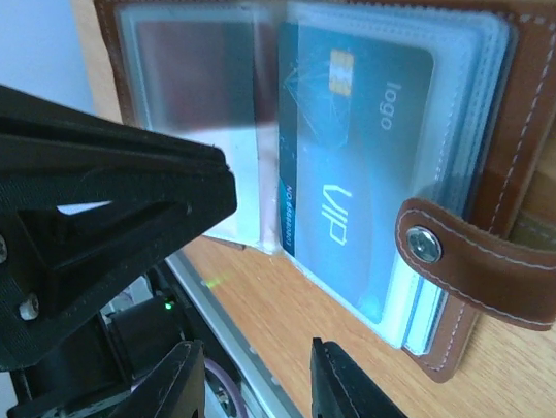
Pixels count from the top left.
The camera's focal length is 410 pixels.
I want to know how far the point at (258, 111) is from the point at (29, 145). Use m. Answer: around 0.076 m
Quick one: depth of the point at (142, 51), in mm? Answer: around 144 mm
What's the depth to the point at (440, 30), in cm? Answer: around 8.2 cm
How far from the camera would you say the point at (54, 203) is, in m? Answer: around 0.091 m
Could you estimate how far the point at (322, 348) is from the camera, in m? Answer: around 0.087 m
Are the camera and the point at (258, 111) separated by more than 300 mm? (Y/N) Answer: N
